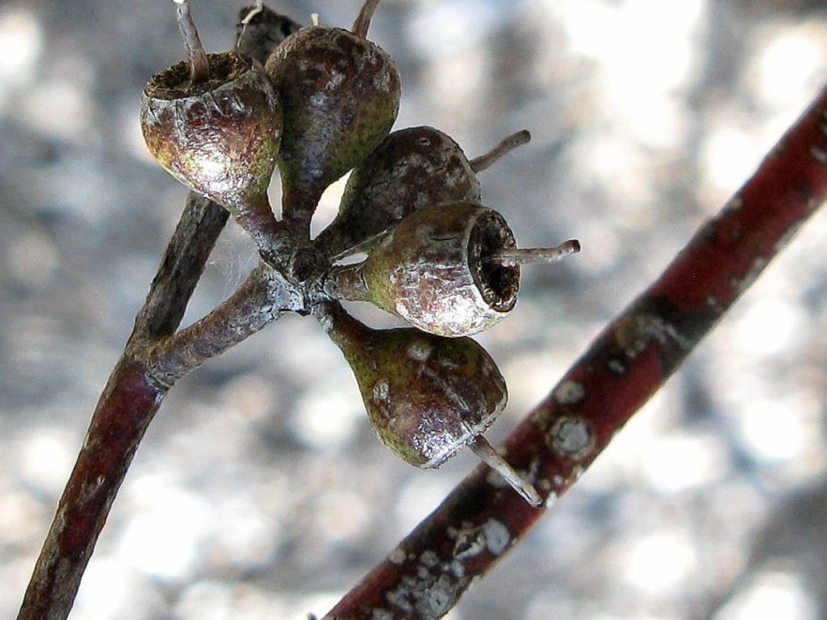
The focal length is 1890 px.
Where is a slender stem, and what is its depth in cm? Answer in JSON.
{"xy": [223, 326], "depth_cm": 10.9}
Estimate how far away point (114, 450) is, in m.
0.114
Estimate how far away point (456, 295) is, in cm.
10.0
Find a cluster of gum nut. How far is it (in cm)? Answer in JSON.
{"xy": [375, 221], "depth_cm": 11.0}
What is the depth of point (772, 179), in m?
0.134
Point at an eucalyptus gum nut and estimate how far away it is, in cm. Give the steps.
Location: (329, 107)
Opposite edges: (305, 211), (347, 30)
Apparent size = sqrt((347 - 305)^2 + (211 - 30)^2) = 186 px
True size: about 1.1 cm
Distance from the camera = focal length * true size / apparent size = 1890 * 1.1 / 186 = 11.2 cm
